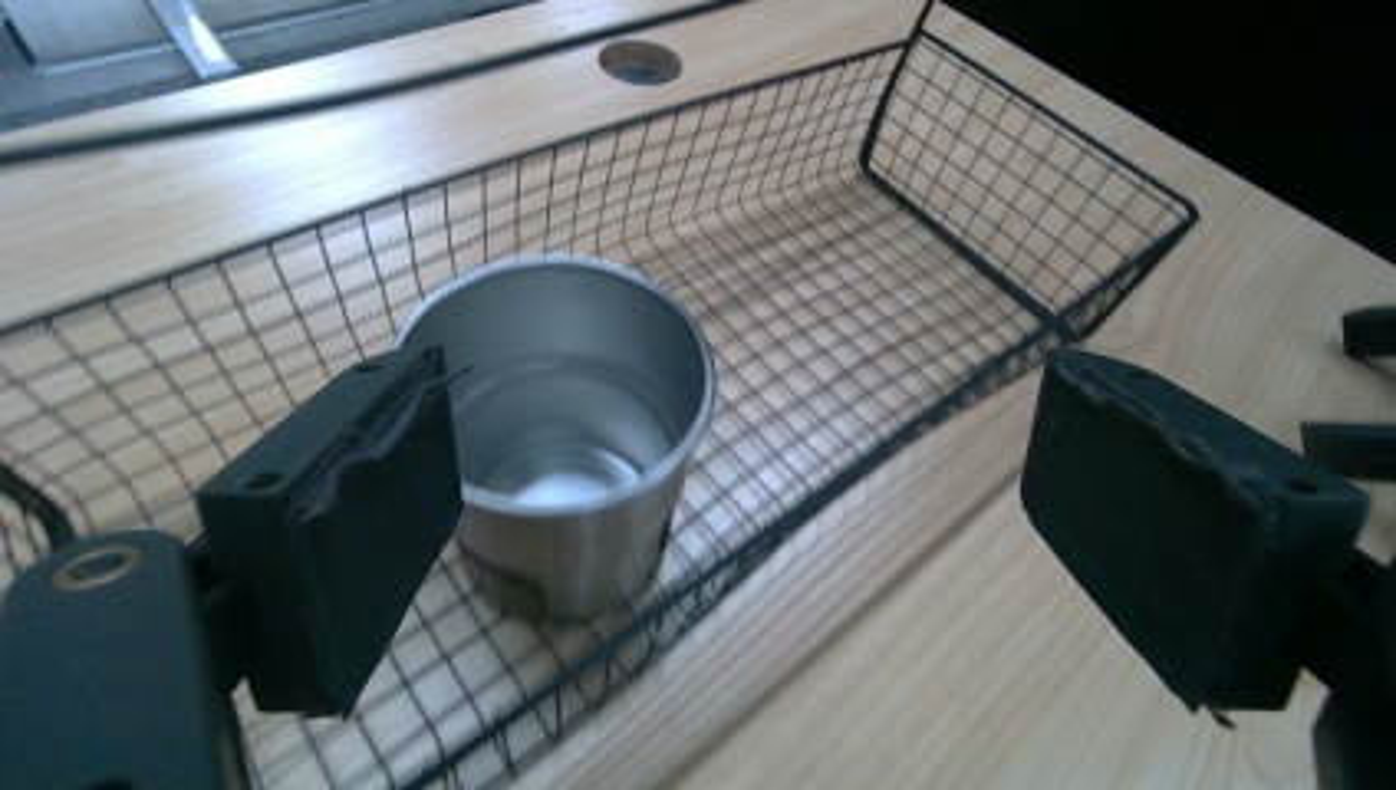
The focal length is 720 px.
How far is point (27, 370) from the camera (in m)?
0.249
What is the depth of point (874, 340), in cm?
30.8
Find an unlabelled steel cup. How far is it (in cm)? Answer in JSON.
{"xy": [567, 429], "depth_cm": 24.7}
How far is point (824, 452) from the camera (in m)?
0.271
